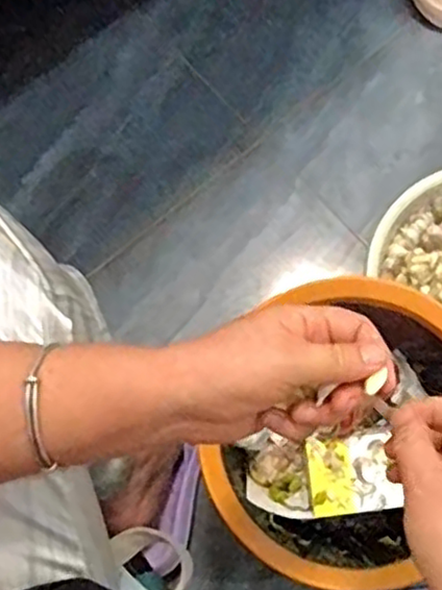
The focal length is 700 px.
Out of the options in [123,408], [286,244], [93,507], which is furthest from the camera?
[286,244]

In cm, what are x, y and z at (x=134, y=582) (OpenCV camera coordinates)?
(-6.7, 22.6, 55.0)

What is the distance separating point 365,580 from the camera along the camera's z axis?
1.775ft

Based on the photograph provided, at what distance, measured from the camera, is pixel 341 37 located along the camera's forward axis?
1017mm

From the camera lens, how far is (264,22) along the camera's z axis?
40.90 inches

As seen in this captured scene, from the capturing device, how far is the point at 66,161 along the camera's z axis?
99.0 centimetres

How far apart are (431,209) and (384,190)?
10.9 cm

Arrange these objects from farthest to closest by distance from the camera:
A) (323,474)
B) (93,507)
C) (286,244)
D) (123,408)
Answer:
(286,244), (323,474), (93,507), (123,408)

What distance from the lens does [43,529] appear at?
449mm

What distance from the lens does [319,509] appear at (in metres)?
0.652

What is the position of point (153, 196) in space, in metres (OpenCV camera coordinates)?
(-0.088, -0.131, 0.969)

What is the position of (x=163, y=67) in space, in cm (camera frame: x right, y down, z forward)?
(-7.8, -31.9, 102.3)

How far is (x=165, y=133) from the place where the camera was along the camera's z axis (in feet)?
3.253

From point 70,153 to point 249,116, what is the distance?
24.9cm

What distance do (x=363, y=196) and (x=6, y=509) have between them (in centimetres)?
64.2

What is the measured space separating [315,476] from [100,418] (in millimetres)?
353

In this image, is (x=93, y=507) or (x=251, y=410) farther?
(x=93, y=507)

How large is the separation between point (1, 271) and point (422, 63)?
0.759 metres

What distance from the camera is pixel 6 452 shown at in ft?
1.197

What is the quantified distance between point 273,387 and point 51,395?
11.2cm

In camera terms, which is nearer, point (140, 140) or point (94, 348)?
point (94, 348)

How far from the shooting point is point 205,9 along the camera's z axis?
1048 mm

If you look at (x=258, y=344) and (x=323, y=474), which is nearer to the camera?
(x=258, y=344)
